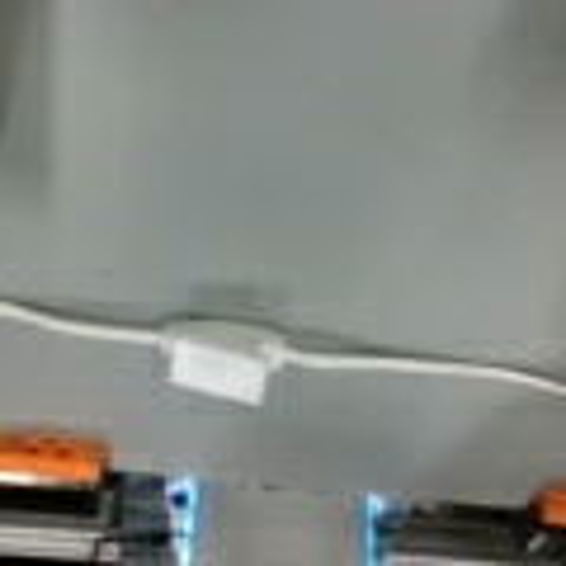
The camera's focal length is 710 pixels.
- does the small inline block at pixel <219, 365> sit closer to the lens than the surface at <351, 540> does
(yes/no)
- yes
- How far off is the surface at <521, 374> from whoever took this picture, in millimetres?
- 368 mm
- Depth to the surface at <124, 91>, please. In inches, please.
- 10.6 in
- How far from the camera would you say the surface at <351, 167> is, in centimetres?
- 29.1 cm
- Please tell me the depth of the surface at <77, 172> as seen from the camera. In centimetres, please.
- 29.2 cm
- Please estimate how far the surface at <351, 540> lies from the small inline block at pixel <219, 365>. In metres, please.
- 0.285 m
